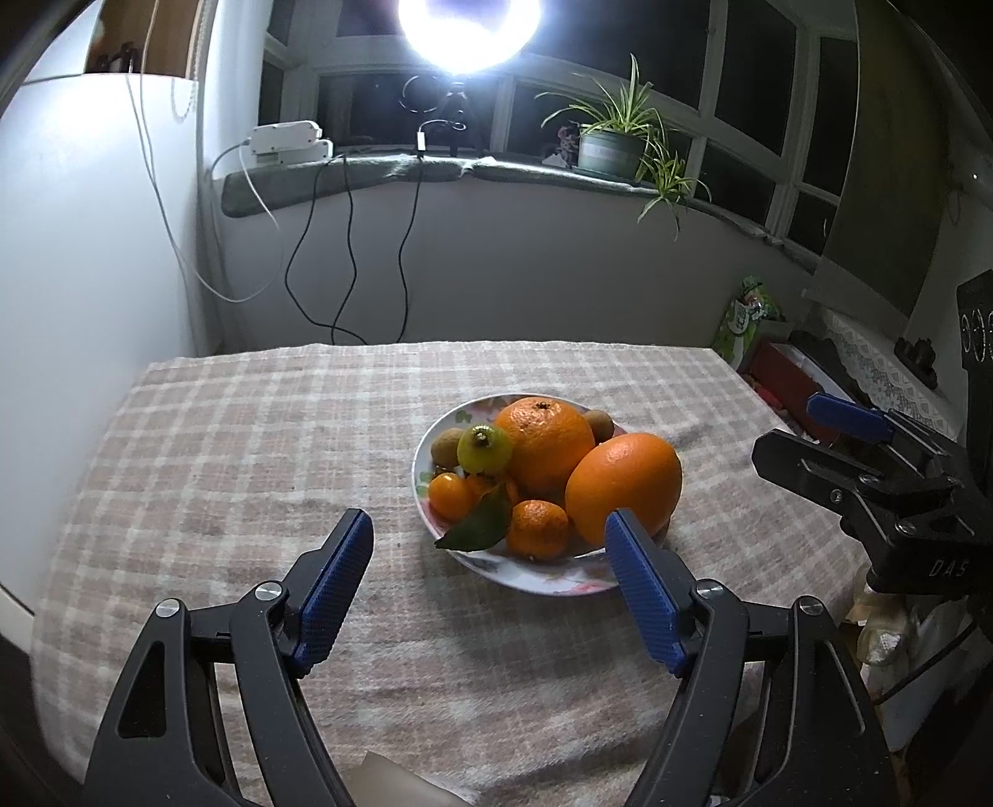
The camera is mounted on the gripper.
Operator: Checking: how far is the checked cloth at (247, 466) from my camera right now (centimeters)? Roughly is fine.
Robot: Approximately 26cm
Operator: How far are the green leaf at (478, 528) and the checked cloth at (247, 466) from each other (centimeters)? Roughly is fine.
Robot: Approximately 20cm
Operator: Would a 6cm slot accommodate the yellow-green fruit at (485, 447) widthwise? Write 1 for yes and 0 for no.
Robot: 1
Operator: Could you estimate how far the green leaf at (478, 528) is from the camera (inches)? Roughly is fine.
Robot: Approximately 8in
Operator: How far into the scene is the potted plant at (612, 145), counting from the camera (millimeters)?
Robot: Approximately 593mm
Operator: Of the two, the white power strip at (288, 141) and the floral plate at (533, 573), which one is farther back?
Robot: The white power strip
